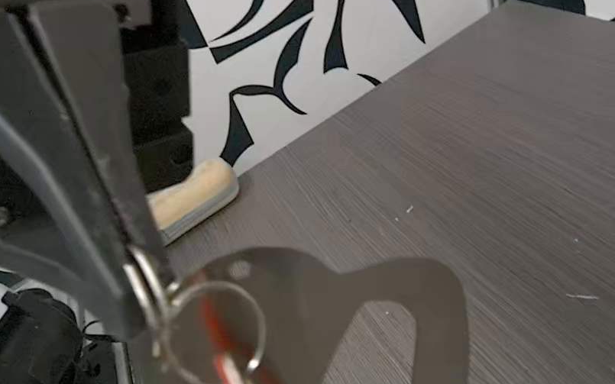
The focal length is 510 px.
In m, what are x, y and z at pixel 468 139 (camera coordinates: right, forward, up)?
(0.188, 0.609, 0.059)

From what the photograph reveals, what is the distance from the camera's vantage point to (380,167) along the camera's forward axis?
24.74 inches

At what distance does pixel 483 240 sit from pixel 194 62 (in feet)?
1.474

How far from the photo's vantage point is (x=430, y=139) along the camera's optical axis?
2.087 feet

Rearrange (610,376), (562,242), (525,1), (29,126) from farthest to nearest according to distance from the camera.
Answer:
(525,1) > (562,242) > (610,376) > (29,126)

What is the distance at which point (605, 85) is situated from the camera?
591 mm

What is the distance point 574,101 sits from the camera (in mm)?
590

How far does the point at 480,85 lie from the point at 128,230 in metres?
0.649

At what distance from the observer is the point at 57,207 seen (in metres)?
0.105

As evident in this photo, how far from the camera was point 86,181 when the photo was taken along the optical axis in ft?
0.349

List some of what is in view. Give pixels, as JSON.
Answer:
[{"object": "keyring", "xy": [447, 341]}]

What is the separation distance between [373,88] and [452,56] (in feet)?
0.405

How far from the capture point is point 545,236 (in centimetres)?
47.2

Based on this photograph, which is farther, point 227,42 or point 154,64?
point 227,42

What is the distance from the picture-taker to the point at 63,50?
0.400 feet

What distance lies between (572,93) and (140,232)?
61.2cm

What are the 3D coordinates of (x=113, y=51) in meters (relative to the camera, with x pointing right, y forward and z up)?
(-0.050, 0.129, 0.034)

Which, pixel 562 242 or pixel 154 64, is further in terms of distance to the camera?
pixel 562 242
